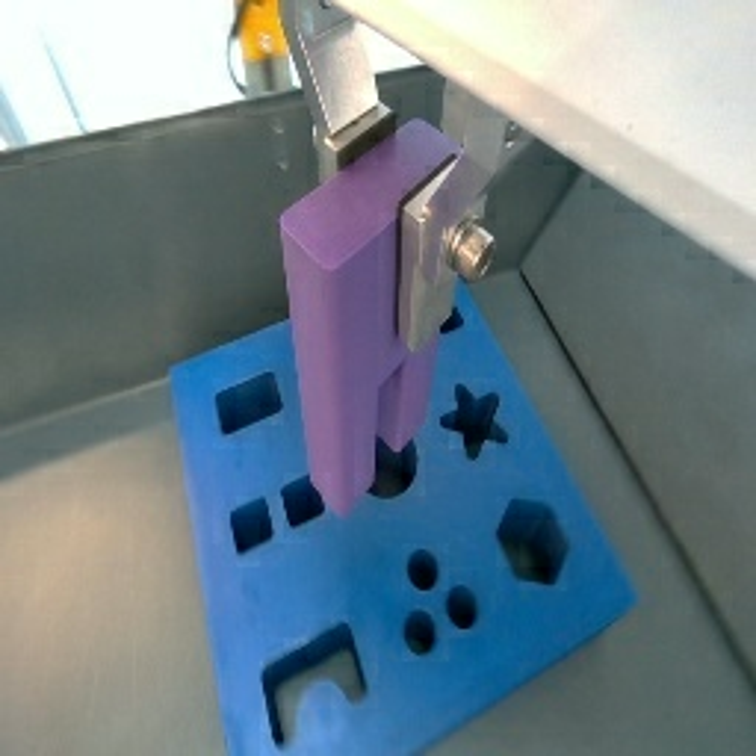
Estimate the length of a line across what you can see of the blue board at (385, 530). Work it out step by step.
Actual size ~ 23.4 cm
Edge pixels: (199, 564), (580, 495)
Apparent size = sqrt((580 - 199)**2 + (564 - 495)**2) = 387 px
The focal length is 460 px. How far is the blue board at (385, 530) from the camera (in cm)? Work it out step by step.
Distance from the camera = focal length * actual size / apparent size = 460 * 23.4 / 387 = 27.8 cm
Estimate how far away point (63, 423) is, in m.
0.36
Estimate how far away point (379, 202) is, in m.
0.12
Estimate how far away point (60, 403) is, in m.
0.37
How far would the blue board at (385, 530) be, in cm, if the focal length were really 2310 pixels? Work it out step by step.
Distance from the camera = focal length * actual size / apparent size = 2310 * 23.4 / 387 = 139.7 cm
